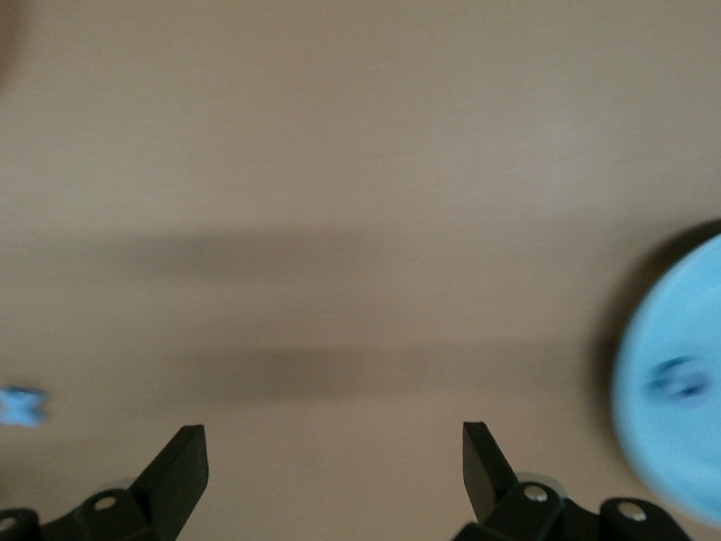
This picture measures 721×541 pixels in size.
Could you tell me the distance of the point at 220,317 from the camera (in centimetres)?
28.1

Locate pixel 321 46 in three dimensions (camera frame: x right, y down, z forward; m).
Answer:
(-0.024, -0.133, 0.256)

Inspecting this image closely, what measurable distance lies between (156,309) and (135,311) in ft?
0.04

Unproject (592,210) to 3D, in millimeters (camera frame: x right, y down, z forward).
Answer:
(141, -38, 266)

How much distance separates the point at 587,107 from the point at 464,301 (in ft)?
0.45

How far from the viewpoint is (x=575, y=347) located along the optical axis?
27.8 cm

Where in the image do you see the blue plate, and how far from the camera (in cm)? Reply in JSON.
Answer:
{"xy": [676, 452], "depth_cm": 27.6}

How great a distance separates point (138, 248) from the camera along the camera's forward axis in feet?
0.91

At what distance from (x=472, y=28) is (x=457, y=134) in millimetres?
61

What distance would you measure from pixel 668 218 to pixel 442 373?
17.0cm

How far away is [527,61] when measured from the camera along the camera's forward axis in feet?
0.84

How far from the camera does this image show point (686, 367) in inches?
10.64

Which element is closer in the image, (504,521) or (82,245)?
(504,521)

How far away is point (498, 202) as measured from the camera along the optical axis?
267 mm

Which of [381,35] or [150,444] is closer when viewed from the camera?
[381,35]

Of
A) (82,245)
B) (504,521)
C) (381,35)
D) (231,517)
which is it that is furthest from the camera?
(231,517)

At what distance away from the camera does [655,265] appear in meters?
0.27

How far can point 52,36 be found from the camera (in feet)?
0.85
